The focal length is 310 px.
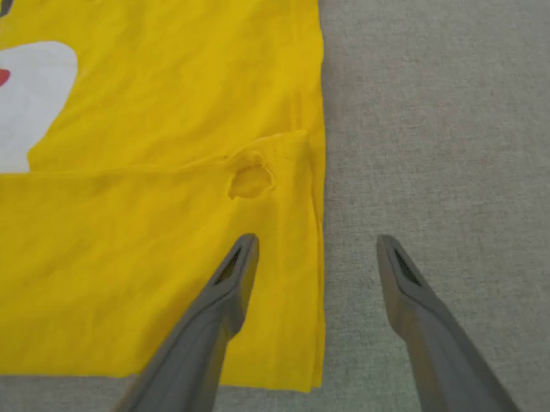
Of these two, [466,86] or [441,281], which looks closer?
[441,281]

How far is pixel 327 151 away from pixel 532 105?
12.2 centimetres

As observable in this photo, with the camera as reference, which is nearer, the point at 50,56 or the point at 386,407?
the point at 386,407

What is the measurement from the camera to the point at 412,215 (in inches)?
5.43

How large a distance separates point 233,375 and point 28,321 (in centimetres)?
8.3

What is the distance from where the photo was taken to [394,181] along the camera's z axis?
5.70 inches

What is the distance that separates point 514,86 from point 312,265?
157 millimetres

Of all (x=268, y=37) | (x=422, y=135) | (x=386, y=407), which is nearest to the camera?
(x=386, y=407)

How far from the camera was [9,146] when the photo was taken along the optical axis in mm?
169

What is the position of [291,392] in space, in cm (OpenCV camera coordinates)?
(0.7, 7.5, 12.5)

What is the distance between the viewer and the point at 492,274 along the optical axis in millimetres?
126

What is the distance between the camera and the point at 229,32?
7.20 inches

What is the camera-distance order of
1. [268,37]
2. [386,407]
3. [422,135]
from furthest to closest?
[268,37] > [422,135] > [386,407]

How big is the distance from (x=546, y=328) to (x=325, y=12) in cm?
21.1

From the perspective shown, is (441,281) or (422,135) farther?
(422,135)

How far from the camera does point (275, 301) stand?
4.92 inches

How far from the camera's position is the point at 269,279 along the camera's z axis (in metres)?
0.128

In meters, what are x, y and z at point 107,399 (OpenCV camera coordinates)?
(-0.068, 0.079, 0.133)

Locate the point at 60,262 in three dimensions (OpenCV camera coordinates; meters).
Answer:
(-0.088, 0.024, 0.139)

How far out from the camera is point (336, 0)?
7.80 inches

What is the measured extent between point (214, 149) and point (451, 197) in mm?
117

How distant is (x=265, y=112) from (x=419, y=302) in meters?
0.119

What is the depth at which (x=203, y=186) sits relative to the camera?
5.69 inches
